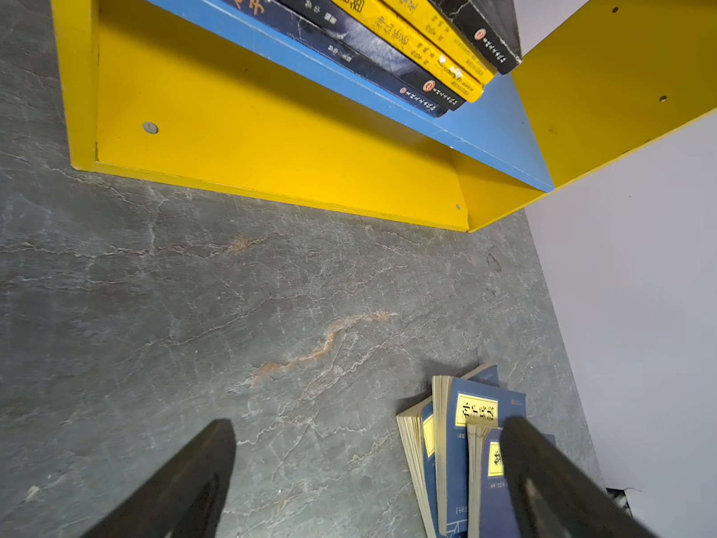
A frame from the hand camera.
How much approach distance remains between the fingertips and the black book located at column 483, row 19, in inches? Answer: 6 inches
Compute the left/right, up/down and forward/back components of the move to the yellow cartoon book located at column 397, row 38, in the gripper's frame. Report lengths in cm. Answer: 2 centimetres right, 12 centimetres up, 14 centimetres forward
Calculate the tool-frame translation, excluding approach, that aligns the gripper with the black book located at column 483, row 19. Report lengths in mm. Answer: 69 millimetres right, 126 millimetres up
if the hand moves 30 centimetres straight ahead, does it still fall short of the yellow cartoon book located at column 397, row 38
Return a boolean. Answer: false
